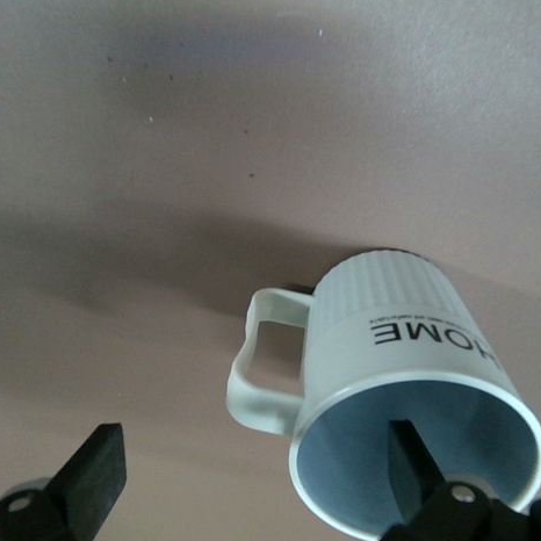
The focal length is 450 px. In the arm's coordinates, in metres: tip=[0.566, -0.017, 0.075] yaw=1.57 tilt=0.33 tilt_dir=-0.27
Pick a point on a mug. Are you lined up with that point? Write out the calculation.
Mug: pixel (402, 331)
Going straight down, the gripper lands at: (278, 314)
Gap right in the image ~ 0.049 m
Gap up in the image ~ 0.040 m (as if seen from straight overhead; perspective puts the point's pixel below the landing spot)
Image right, in the arm's axes = (cos(yaw), sin(yaw)) = (cos(1.57), sin(1.57)) = (0.001, 1.000)
Image up, in the arm's axes = (-sin(yaw), cos(yaw)) = (-1.000, 0.001)
Move = gap right * image right + gap up * image up = 0.049 * (0.001, 1.000) + 0.040 * (-1.000, 0.001) = (-0.040, 0.049) m
New position = tip + move = (0.566, -0.017) + (-0.040, 0.049) = (0.526, 0.032) m
Length of the move = sqrt((-0.040)**2 + 0.049**2) = 0.063 m
Lined up (within 0.02 m)? 0.063 >= 0.02, so no
